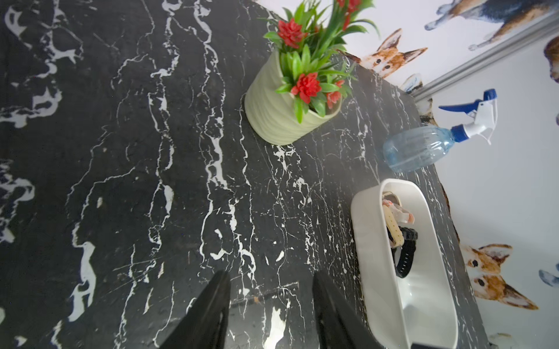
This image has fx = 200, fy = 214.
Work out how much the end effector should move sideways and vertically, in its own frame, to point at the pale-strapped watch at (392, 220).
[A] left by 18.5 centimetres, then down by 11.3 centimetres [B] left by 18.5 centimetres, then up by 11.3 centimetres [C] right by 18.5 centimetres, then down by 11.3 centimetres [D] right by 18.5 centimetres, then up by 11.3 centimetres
C

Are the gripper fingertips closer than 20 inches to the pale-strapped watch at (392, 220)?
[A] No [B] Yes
B

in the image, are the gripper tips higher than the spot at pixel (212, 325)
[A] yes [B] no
A

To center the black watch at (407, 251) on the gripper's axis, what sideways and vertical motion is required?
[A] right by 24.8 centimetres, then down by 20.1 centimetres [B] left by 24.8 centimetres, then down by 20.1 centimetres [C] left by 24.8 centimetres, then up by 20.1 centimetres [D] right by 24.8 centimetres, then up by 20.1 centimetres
A

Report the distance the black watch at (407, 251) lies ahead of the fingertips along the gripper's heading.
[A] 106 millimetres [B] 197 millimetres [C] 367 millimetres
B

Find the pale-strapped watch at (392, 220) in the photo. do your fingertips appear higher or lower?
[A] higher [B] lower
B

